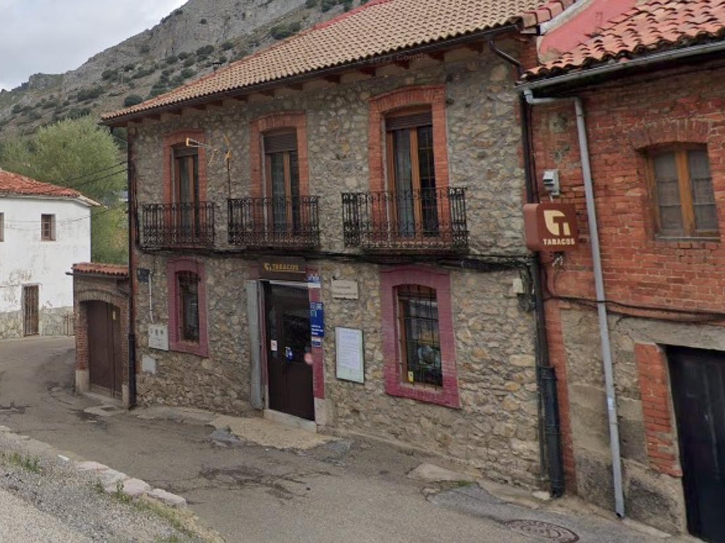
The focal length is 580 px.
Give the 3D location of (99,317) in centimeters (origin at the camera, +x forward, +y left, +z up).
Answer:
(1510, 677, -119)

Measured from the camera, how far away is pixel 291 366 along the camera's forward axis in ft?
34.9

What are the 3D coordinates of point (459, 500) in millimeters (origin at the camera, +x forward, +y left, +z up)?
(7185, -1197, -2828)

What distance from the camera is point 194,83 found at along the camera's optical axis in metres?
12.7

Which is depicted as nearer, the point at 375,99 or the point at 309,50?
the point at 375,99

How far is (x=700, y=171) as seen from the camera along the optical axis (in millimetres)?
5989

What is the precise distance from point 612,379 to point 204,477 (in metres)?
5.53

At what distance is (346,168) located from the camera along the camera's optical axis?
925 cm

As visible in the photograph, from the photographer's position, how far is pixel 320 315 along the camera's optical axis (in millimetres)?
9731

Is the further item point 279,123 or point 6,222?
point 6,222

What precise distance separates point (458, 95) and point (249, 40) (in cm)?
6011

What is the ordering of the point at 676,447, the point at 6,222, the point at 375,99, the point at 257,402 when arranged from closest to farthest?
the point at 676,447 → the point at 375,99 → the point at 257,402 → the point at 6,222

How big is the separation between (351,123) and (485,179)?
2598 millimetres

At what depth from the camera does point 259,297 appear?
35.6 ft

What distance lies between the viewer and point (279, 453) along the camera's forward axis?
9193 millimetres

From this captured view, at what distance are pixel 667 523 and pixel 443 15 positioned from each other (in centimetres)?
770

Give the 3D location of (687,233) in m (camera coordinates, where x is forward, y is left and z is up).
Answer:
(6.10, -3.44, 0.40)

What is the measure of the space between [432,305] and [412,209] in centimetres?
145

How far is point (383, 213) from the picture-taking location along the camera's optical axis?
882cm

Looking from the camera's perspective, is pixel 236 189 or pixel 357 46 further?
pixel 236 189

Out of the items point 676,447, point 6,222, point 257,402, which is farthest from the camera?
point 6,222

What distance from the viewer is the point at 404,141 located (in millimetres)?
8819

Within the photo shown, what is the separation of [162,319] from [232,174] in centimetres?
380
